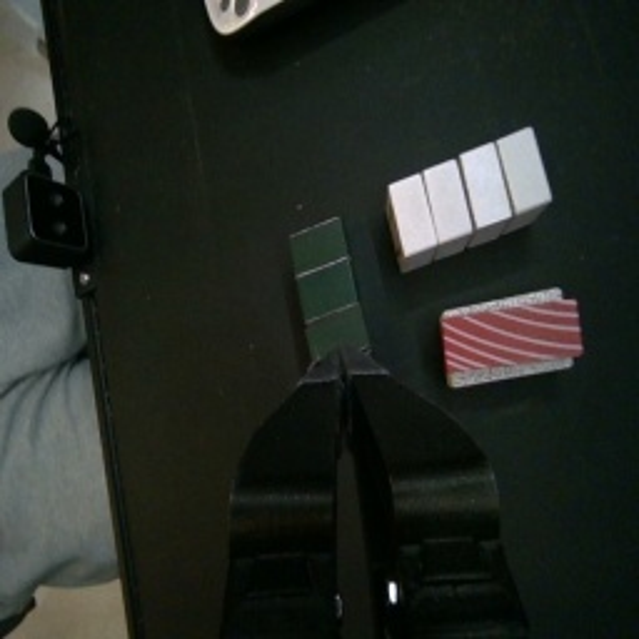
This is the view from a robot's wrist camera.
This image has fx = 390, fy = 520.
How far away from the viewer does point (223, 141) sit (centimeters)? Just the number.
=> 32.4
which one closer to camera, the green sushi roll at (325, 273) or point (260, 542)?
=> point (260, 542)
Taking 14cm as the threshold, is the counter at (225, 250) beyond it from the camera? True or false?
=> true
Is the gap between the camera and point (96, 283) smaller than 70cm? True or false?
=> true
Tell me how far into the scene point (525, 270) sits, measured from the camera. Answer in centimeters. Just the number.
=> 26.1
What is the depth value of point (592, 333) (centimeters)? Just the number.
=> 24.8
